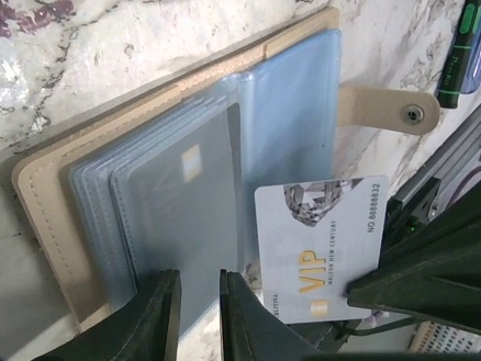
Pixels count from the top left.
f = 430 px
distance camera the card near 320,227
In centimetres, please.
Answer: About 18.6 centimetres from the camera.
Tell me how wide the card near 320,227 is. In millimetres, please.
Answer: About 53 millimetres across.
